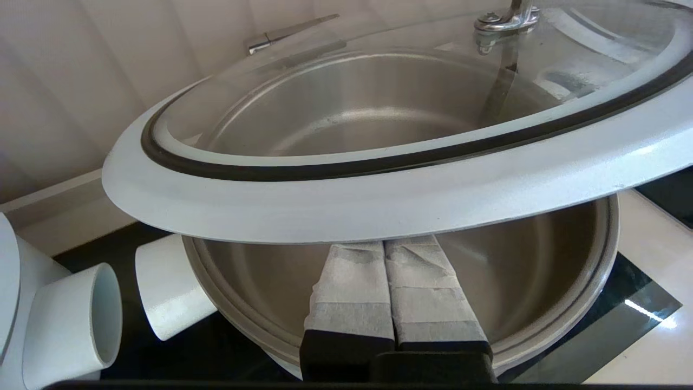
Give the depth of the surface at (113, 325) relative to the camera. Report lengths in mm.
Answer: 247
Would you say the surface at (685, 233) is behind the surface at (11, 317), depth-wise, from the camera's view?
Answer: yes
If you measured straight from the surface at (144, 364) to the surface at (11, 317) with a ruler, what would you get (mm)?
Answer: 124
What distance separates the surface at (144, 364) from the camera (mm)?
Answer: 295
